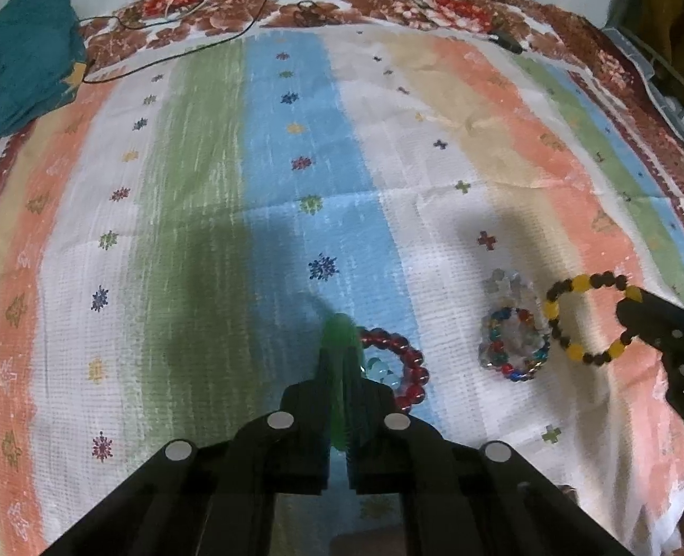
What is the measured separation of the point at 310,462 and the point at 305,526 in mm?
148

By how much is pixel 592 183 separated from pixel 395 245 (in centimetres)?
32.5

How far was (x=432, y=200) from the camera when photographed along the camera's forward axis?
0.922 ft

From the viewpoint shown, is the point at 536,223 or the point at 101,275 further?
the point at 536,223

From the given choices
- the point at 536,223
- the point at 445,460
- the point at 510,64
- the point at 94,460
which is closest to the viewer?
the point at 445,460

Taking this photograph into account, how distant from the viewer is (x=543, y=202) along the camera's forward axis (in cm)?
29.6

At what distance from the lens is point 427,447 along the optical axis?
2.67 inches

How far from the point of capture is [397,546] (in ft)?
0.52

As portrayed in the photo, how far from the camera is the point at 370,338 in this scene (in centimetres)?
22.4

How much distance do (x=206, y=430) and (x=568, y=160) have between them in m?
0.50

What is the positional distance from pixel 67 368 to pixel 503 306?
1.181ft

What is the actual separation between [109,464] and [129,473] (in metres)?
0.02

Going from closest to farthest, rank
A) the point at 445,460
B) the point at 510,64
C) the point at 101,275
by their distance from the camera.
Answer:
the point at 445,460
the point at 101,275
the point at 510,64

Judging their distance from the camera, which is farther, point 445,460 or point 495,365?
point 495,365

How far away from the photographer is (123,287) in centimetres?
22.1

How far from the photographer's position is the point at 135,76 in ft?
1.21

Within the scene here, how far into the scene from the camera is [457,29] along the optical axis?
0.51 meters

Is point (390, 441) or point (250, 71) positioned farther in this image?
point (250, 71)

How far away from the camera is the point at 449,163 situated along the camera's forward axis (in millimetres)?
304

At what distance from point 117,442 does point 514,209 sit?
0.40 m

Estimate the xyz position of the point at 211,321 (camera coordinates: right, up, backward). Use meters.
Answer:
(-0.094, -0.031, -0.220)

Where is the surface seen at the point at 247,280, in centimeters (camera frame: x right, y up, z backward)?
(-7.1, -0.2, -23.8)

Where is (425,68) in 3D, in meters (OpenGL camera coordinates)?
(0.128, 0.318, -0.407)
